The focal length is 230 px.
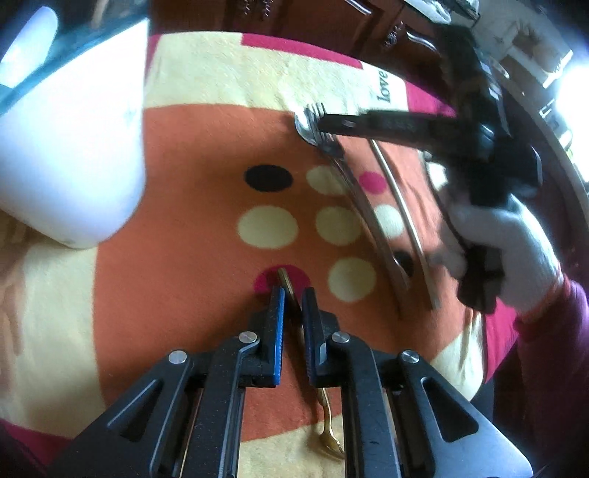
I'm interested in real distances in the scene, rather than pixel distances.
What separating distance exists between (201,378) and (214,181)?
128 millimetres

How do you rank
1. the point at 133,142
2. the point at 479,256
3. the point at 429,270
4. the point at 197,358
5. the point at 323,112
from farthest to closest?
the point at 323,112 > the point at 429,270 > the point at 479,256 > the point at 133,142 > the point at 197,358

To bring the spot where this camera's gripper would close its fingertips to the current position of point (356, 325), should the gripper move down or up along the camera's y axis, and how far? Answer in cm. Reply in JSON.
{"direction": "down", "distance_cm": 2.1}

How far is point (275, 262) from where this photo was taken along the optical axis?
0.461 feet

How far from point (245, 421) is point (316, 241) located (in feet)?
0.410

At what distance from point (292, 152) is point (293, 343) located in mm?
148

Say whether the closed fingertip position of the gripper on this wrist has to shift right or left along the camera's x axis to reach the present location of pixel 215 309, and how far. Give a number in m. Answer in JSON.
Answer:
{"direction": "left", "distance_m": 0.042}

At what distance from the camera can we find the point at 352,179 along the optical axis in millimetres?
192

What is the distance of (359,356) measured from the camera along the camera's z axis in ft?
0.227

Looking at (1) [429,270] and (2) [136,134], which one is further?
(1) [429,270]

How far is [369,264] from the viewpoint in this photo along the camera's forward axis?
0.529 ft

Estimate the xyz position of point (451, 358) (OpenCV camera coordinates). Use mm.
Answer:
(148, 108, 150)

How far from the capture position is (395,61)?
0.531m

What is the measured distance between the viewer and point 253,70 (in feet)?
0.611

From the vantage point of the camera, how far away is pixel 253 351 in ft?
0.252

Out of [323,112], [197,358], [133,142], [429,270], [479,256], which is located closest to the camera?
[197,358]

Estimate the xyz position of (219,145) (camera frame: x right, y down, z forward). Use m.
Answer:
(-0.057, -0.076, 0.164)

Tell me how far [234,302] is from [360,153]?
18.6 centimetres

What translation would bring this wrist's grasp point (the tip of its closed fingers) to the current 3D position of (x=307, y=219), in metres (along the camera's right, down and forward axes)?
(0.012, -0.050, 0.030)

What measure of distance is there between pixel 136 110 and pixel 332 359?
0.139 metres

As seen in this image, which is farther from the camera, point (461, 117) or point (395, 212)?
point (395, 212)

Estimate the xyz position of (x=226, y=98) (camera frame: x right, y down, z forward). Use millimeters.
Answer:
(-62, -138, 182)

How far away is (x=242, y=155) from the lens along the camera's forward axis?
0.547 feet

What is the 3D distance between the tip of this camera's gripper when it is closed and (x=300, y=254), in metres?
0.032

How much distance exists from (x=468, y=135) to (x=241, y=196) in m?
0.148

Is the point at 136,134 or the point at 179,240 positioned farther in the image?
the point at 179,240

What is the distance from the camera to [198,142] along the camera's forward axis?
159 mm
